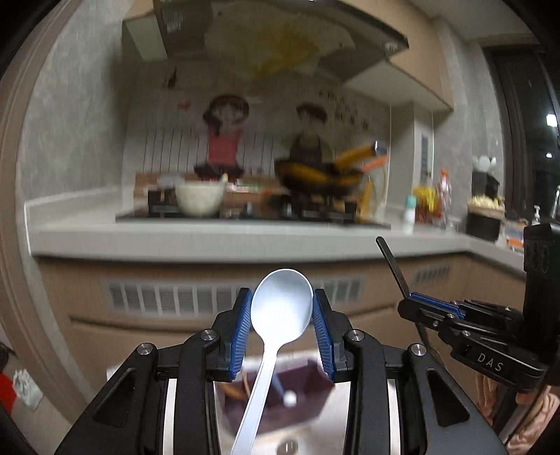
Query: nearer the camera? the surface at (100,173) or the surface at (364,95)
Result: the surface at (100,173)
Query: nearer the camera? the surface at (344,336) or the surface at (386,200)
Result: the surface at (344,336)
Query: nearer the camera? the surface at (236,386) or the surface at (284,59)
Result: the surface at (236,386)
Query: The surface at (195,176) is how far from the camera?
Result: 0.834 meters
